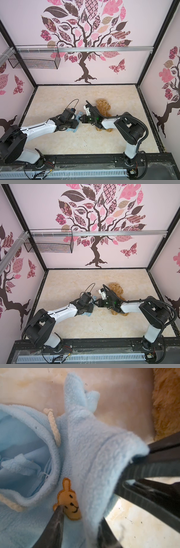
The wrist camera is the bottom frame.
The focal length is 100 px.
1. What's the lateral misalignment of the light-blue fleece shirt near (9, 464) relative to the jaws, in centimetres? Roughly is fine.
left: 6 centimetres
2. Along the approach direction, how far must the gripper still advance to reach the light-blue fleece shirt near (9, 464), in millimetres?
22 millimetres
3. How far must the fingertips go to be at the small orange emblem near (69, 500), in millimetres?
13 millimetres
